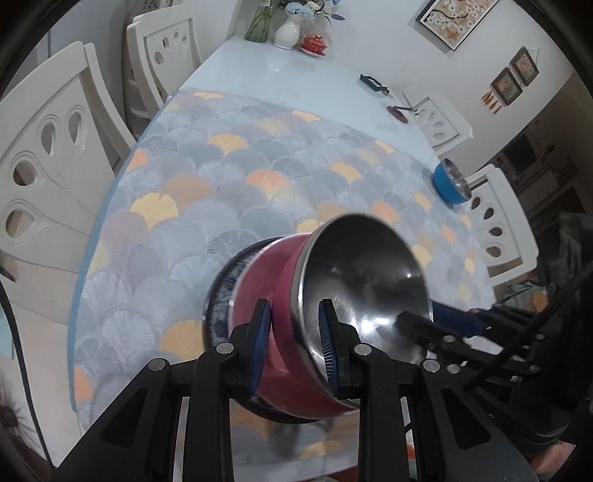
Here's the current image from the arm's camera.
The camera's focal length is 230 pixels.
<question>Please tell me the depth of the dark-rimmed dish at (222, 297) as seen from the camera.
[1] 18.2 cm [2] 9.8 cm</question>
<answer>[1] 18.2 cm</answer>
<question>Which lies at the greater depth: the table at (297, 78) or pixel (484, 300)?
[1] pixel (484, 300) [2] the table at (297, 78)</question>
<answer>[2] the table at (297, 78)</answer>
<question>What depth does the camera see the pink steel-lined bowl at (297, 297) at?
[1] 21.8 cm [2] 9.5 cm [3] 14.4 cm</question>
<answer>[2] 9.5 cm</answer>
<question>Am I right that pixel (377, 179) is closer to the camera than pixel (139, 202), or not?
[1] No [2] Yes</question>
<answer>[1] No</answer>
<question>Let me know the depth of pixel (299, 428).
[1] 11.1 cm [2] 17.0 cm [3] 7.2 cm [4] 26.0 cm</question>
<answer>[2] 17.0 cm</answer>
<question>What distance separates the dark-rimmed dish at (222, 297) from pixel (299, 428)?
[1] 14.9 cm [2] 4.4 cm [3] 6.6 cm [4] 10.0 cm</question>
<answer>[1] 14.9 cm</answer>
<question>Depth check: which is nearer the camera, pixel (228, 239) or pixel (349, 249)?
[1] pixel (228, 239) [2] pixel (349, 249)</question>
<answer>[2] pixel (349, 249)</answer>
